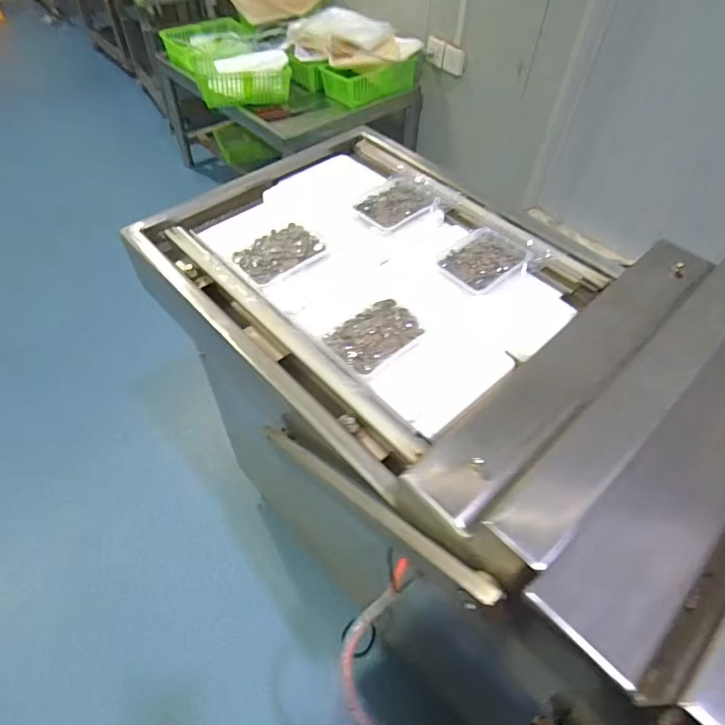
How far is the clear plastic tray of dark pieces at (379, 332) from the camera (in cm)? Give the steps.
Endpoints: (340, 359), (408, 309)
Physical span ≈ 12.4 cm
Span in the image = sqrt((408 - 340)^2 + (359 - 309)^2) = 84 px
Focal length ≈ 480 px
Depth = focal length * physical span / span in the image = 480 * 12.4 / 84 = 70.9 cm
